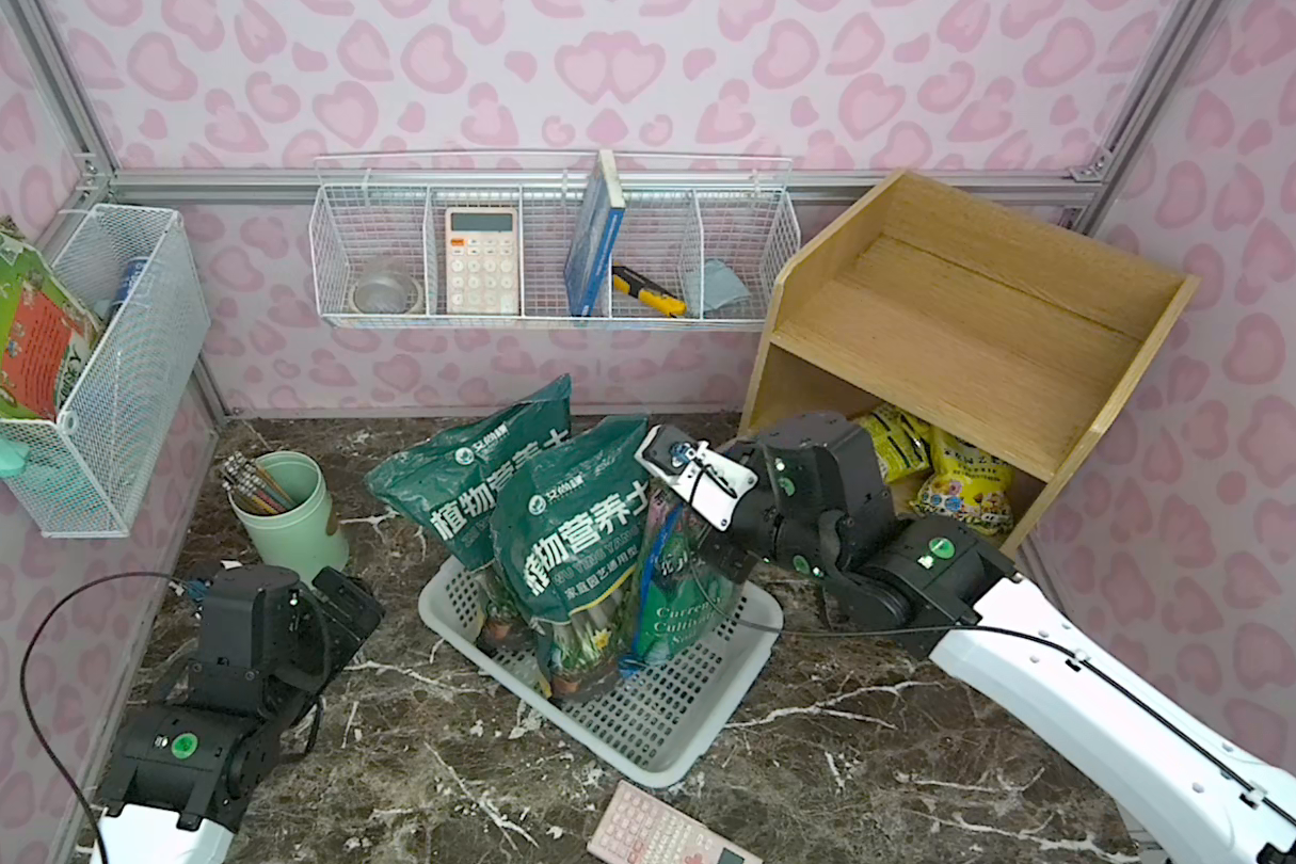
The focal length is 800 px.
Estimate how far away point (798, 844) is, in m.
0.833
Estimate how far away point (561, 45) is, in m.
0.875
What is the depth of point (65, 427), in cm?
70.2
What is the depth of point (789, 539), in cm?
58.1
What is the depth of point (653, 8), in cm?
84.5
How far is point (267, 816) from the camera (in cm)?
85.3
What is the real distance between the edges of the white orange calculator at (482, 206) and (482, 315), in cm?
12.8
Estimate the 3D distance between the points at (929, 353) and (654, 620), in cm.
40.6
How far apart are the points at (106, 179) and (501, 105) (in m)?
0.472
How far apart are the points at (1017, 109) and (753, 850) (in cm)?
88.0
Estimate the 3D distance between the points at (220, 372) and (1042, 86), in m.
1.141
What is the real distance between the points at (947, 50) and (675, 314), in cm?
40.4
